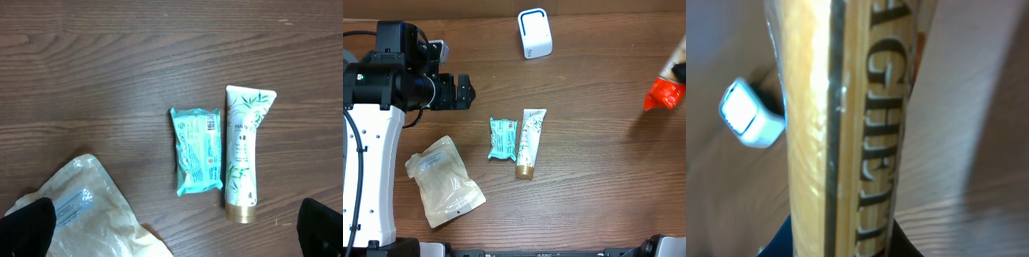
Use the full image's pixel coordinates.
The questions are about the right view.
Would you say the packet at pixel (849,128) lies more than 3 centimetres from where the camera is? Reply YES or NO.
YES
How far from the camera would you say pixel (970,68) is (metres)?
0.278 metres
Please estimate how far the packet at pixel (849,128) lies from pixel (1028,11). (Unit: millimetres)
291 millimetres
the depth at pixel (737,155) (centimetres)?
60.9 centimetres
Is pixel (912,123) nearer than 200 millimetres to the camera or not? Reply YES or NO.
NO
